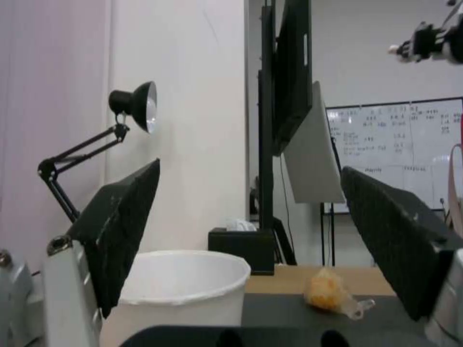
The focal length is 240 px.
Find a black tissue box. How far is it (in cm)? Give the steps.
Position in the image: (254, 246)
Endpoints: (208, 249), (273, 253)
Size in pixels = sqrt((273 - 208)^2 + (253 - 249)^2) = 65 px
Actual size: about 19.4 cm
Distance = focal length * actual size / size in pixels = 240 * 19.4 / 65 = 71.6 cm
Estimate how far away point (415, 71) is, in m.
2.722
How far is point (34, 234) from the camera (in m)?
0.861
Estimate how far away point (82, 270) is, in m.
0.075
